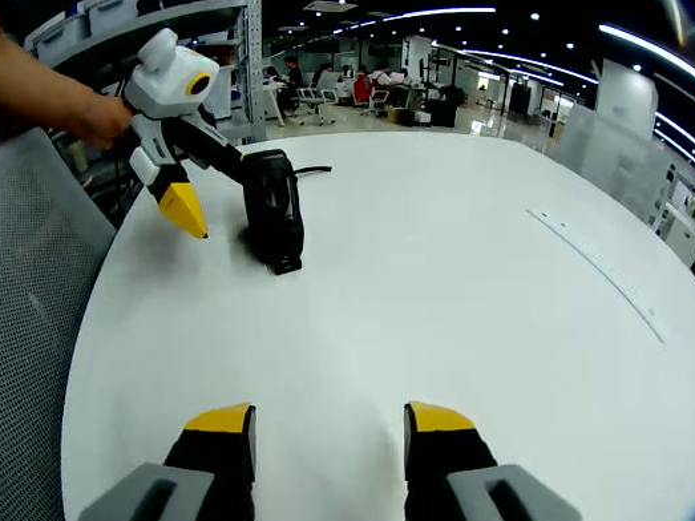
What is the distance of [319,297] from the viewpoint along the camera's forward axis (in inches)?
8.45

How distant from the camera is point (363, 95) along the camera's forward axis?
4.695 meters

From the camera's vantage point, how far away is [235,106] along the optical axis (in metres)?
1.459

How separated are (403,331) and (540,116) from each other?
6787 mm

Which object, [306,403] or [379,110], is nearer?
[306,403]

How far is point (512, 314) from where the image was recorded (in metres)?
0.207

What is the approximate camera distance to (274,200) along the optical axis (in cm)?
21.8

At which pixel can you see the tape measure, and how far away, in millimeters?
[271,205], 219 millimeters

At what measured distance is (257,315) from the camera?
0.647 ft

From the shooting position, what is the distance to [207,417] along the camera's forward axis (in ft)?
0.272

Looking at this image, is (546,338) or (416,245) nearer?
(546,338)

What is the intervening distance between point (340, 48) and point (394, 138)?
20.594 ft

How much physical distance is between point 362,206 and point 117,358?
297 mm

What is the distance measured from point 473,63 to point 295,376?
6.844 meters

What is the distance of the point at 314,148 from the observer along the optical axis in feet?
1.729

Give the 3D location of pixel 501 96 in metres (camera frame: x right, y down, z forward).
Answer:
(3.434, -3.648, 4.752)

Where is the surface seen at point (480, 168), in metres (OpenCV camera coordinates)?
(0.270, -0.189, 0.504)

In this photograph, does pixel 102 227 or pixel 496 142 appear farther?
pixel 496 142
